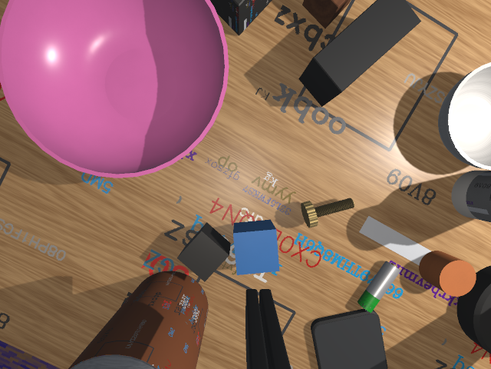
**Sighting down the gripper, is the bolt within 0.049 m of that line?**
No.

**How much farther forward along the gripper's axis is the can seen at (152, 327) than the fingertips? Answer in a sentence.**
The forward distance from the fingertips along the gripper's axis to the can seen at (152, 327) is 0.030 m.

**From the jaws, how far left or right is the cylinder seen at (447, 273)? Answer in a sentence.**
Seen from the wrist camera, the cylinder seen at (447, 273) is offset from the fingertips by 0.178 m to the right.

**What is the projected distance from the fingertips to the cube seen at (205, 252) along the approach direction? Answer in a sentence.**
The axial distance from the jaws to the cube seen at (205, 252) is 0.079 m.

